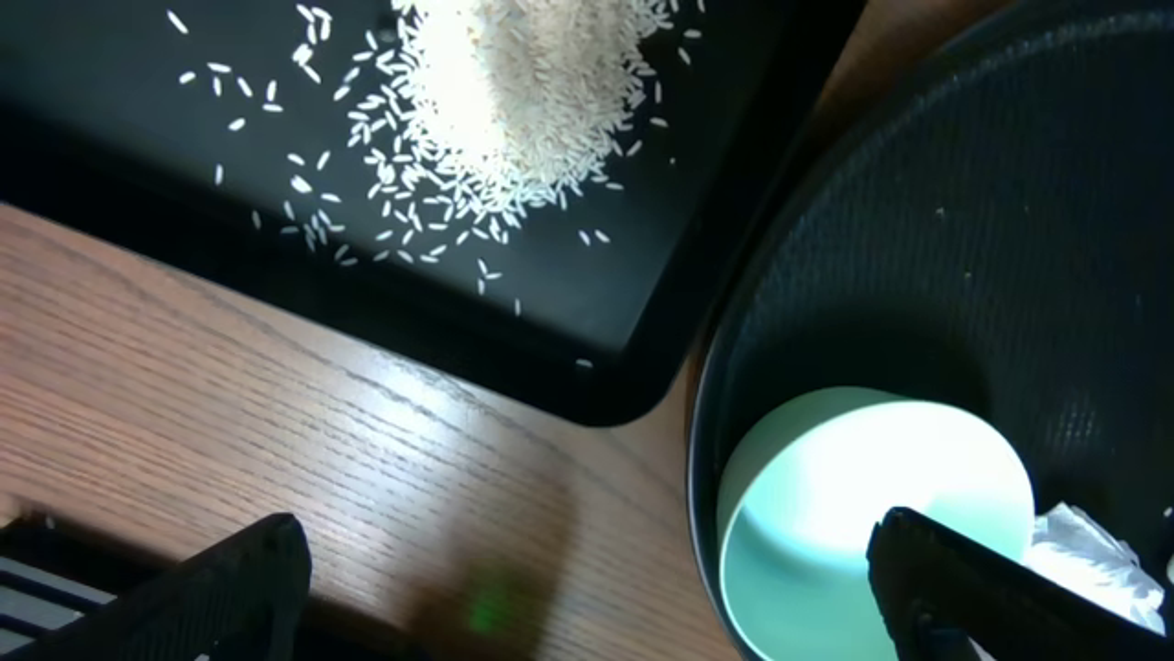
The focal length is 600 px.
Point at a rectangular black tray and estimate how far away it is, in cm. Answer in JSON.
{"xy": [110, 127], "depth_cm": 20.6}
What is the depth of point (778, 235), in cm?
22.7
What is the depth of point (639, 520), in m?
0.268
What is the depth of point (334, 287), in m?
0.218
